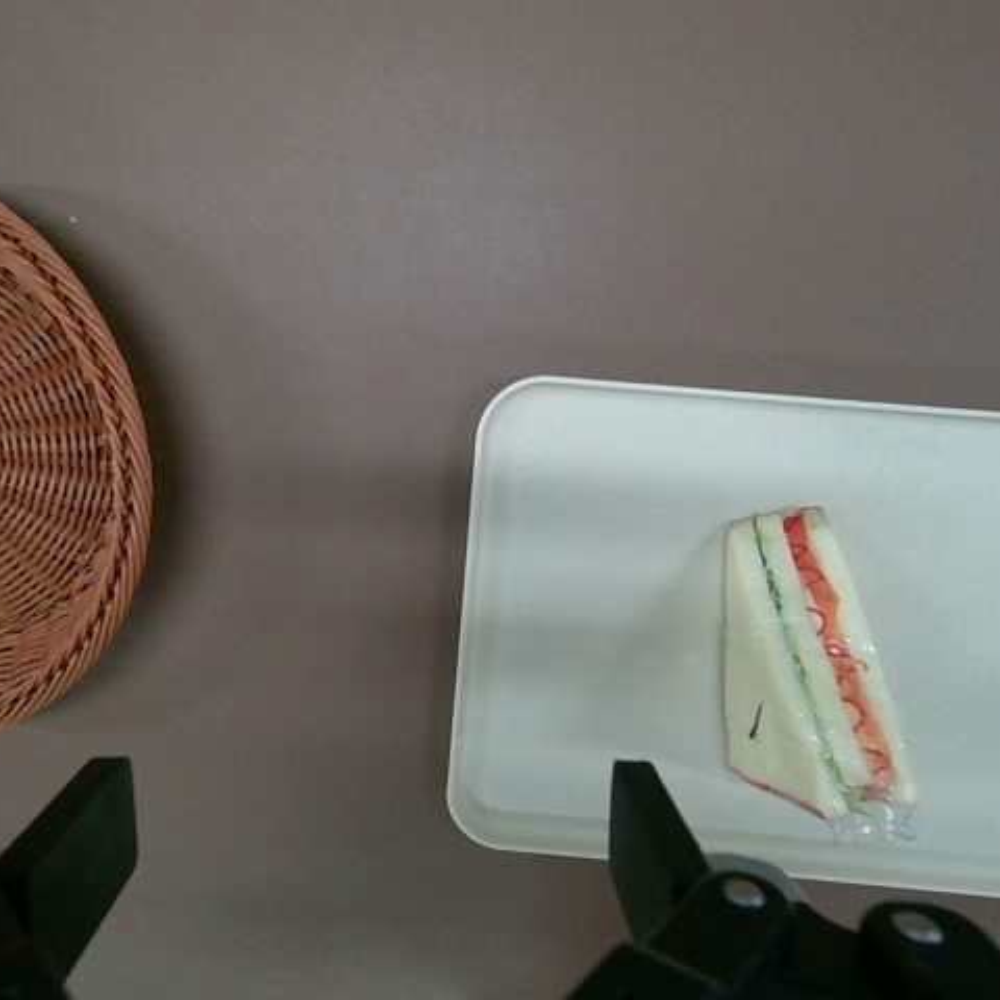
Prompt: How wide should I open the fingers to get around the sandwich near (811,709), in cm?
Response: ~8.0 centimeters

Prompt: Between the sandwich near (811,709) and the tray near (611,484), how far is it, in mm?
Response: ~141 millimeters

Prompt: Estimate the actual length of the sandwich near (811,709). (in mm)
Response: ~155 millimeters

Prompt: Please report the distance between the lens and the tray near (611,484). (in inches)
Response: ~16.4 inches

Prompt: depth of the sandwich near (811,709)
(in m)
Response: ~0.360 meters

